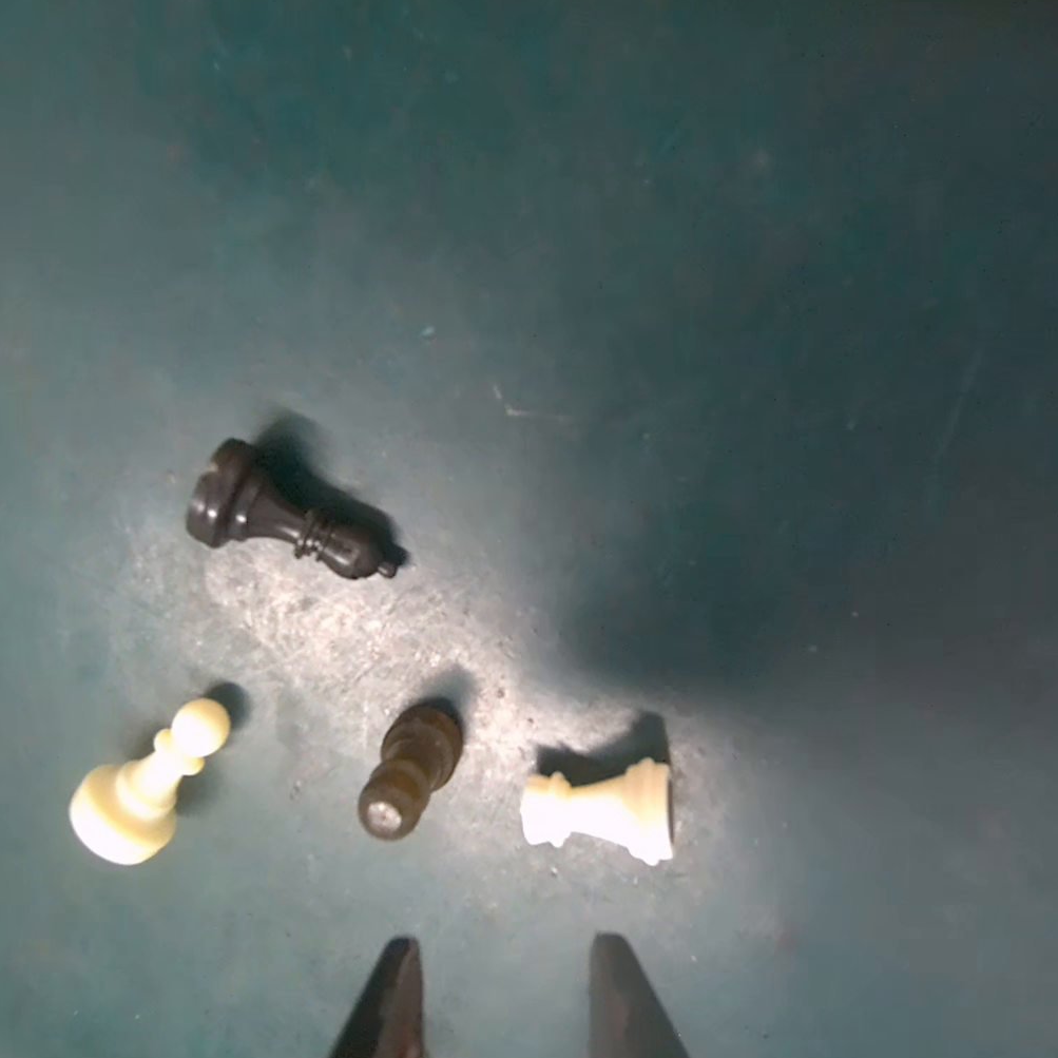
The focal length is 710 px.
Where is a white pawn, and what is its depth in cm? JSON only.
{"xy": [122, 806], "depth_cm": 14.8}
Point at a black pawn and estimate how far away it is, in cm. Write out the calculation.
Pixel: (424, 739)
Opposite edges: (381, 839), (439, 707)
Size in the image = √((439 - 381)² + (839 - 707)²) = 144 px
True size ≈ 2.8 cm
Distance from the camera = focal length · true size / size in the image = 710 · 2.8 / 144 = 13.8 cm
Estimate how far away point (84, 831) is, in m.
0.145
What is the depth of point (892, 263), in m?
0.119
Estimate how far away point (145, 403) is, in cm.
14.7
